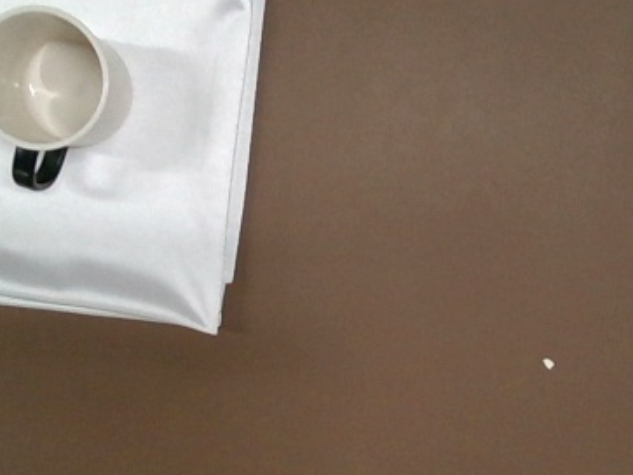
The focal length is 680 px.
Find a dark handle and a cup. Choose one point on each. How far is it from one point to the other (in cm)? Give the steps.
Dark handle: pixel (34, 172), depth ≈ 52.3 cm
Cup: pixel (53, 84), depth ≈ 53.3 cm
Gap across the image ≈ 7.1 cm
Depth gap = 53.3 - 52.3 = 1.0 cm
Total distance = sqrt(gap across the image^2 + depth gap^2) = sqrt(7.1^2 + 1.0^2) = 7.2 cm
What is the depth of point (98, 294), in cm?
54.4
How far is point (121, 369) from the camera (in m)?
0.566
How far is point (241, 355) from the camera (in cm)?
56.9
